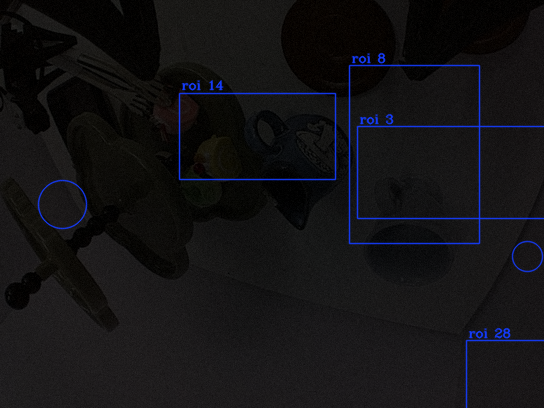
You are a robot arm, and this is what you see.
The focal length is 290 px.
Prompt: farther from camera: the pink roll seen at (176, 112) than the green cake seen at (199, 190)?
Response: no

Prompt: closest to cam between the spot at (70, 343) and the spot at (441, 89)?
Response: the spot at (441, 89)

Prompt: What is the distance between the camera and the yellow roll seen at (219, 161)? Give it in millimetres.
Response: 355 millimeters

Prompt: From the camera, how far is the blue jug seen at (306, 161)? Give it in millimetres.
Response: 266 millimeters

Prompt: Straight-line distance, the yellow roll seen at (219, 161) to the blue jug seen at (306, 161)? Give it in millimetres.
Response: 135 millimeters

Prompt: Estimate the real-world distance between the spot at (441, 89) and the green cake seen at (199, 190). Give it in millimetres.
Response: 340 millimeters

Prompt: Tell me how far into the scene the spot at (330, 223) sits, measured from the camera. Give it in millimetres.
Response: 397 millimeters

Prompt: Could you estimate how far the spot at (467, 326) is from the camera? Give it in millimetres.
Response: 428 millimeters

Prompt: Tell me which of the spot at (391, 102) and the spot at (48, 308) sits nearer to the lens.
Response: the spot at (391, 102)

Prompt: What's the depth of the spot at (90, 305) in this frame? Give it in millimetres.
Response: 205 millimeters

